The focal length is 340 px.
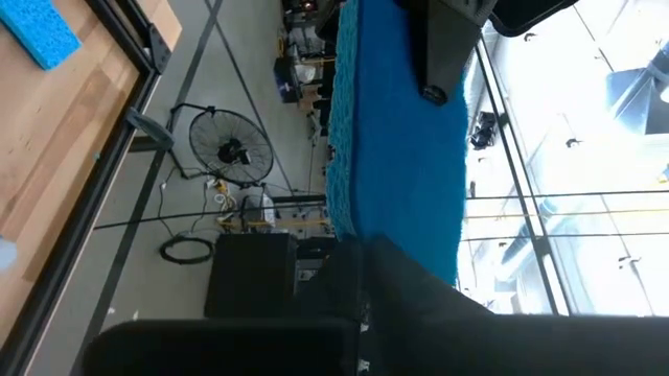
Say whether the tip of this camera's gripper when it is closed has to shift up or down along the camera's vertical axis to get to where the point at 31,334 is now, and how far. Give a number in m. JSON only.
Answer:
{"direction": "down", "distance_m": 0.136}

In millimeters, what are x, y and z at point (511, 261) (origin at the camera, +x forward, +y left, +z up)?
(3253, -1738, -689)

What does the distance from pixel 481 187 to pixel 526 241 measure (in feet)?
2.99

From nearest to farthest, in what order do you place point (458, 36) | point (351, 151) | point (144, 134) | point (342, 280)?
point (342, 280) → point (351, 151) → point (458, 36) → point (144, 134)

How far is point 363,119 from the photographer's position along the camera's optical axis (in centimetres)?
11.3

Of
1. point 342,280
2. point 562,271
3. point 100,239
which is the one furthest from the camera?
point 562,271

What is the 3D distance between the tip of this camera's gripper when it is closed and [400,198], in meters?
0.02

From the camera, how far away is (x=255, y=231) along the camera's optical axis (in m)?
2.71

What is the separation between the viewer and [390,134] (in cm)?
11.8

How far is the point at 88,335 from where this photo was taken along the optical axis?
1.40 metres

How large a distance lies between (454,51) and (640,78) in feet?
8.75

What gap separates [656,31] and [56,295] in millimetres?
3615

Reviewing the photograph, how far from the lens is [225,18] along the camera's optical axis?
9.297 ft

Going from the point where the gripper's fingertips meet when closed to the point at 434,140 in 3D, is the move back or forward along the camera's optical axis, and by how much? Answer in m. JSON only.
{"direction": "forward", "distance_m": 0.020}

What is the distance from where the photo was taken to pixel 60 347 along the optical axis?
1277mm

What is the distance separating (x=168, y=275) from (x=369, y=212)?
2120 mm

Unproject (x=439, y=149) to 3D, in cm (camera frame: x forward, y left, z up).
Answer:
(13.1, -4.2, 1.6)

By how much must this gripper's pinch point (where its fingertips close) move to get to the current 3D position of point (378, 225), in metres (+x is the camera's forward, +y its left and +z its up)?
(0.001, -0.005, 0.007)

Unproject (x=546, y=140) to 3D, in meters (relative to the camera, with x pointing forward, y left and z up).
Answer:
(3.225, -2.057, 0.478)

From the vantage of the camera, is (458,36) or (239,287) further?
(239,287)

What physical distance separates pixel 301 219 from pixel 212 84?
2136mm

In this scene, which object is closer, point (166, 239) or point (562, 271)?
point (166, 239)

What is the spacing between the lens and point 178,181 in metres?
2.08

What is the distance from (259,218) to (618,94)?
2.69m

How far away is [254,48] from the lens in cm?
346.9

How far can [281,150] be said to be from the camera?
166.54 inches
